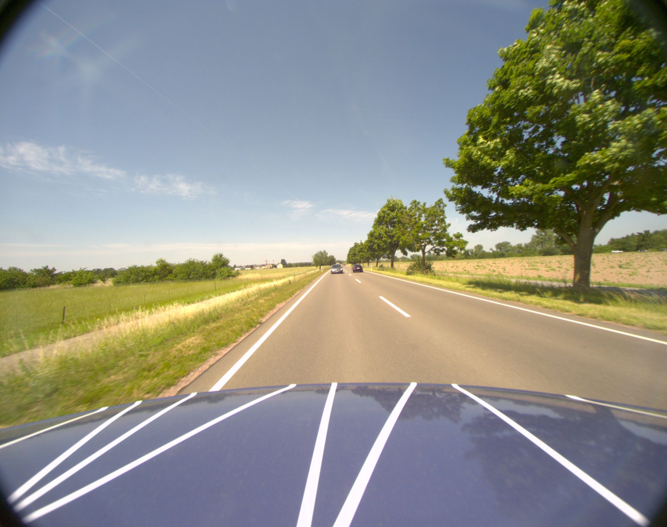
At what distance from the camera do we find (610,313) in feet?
21.9

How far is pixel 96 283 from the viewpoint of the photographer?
46.9 m

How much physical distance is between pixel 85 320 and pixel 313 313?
14.8m

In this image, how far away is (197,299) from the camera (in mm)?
20814

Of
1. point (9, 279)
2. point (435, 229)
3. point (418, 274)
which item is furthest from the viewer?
point (9, 279)

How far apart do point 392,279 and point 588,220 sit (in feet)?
46.2

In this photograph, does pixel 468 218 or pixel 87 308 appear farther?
pixel 87 308

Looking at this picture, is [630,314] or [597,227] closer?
[630,314]

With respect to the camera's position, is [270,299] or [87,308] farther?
[87,308]

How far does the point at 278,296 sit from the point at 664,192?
13.8m

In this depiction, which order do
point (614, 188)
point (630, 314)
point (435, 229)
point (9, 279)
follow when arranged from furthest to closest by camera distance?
point (9, 279) → point (435, 229) → point (614, 188) → point (630, 314)

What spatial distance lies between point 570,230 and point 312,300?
1119 centimetres

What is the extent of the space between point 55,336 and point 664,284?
110 feet

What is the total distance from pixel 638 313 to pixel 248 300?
45.7 ft

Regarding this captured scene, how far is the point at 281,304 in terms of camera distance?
9.89 m

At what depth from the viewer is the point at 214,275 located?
4800cm

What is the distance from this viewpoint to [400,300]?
10046 mm

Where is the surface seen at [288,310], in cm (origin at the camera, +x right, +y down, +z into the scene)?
(-169, 163, 857)

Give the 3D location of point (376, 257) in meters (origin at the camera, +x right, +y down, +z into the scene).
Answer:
(10.38, -2.22, 57.73)

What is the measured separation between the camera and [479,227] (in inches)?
483

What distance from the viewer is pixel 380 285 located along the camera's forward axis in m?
16.5

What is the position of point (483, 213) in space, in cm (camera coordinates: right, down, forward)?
(728, -254, 1143)

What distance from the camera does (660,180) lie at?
20.5ft
